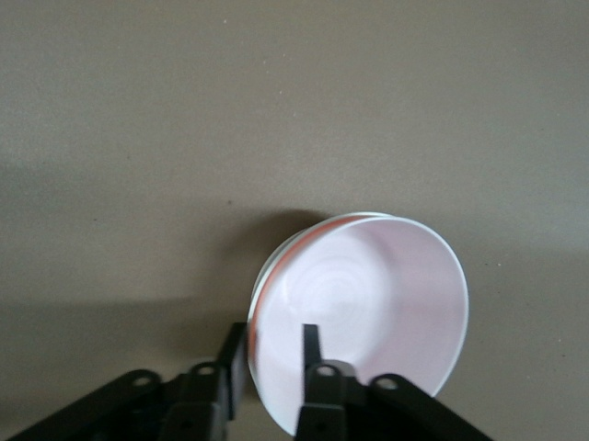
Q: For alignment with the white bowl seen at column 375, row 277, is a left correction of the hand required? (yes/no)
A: No.
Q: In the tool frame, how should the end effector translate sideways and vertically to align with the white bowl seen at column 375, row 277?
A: It's 5.6cm right and 2.6cm up.
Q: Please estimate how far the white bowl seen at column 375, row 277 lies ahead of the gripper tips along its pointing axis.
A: Still 4.9cm.
